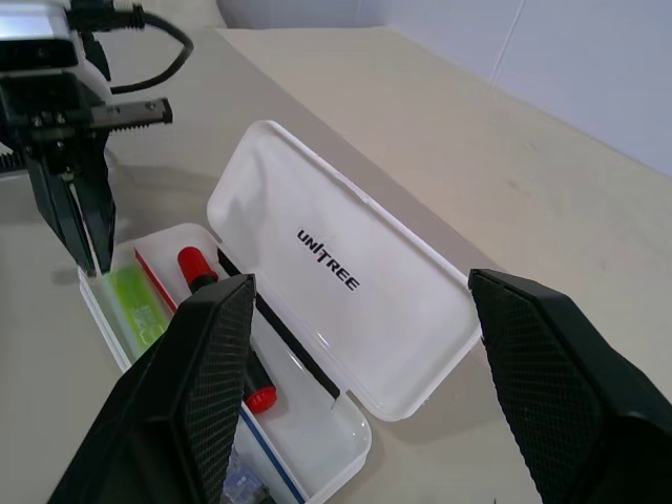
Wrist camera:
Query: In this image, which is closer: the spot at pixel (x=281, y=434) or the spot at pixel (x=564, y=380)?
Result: That would be the spot at pixel (x=564, y=380).
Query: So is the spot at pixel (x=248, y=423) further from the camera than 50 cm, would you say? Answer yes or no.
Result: No
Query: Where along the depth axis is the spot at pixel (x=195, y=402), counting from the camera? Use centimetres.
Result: Estimated at 6.3 cm.
